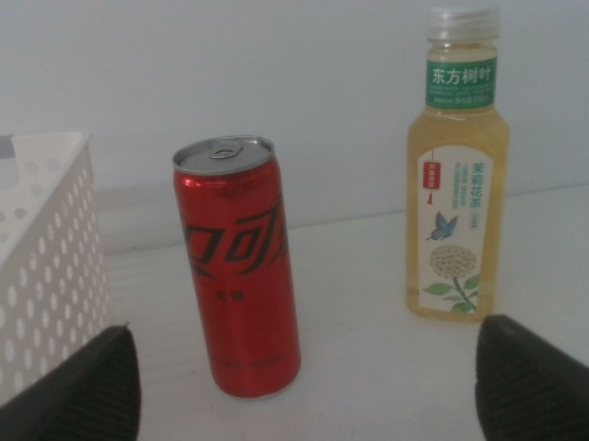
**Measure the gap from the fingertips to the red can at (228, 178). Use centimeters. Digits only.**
15.2

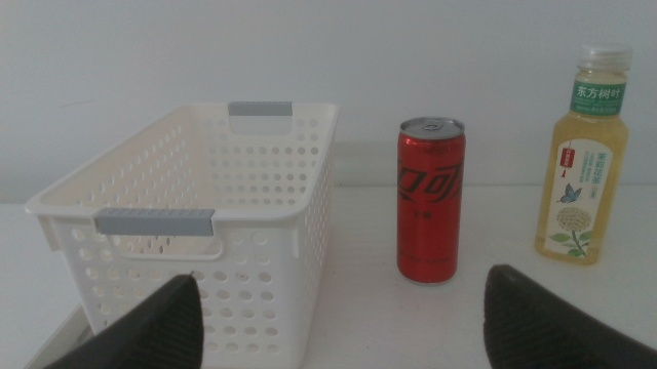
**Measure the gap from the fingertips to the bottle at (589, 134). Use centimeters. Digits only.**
36.2

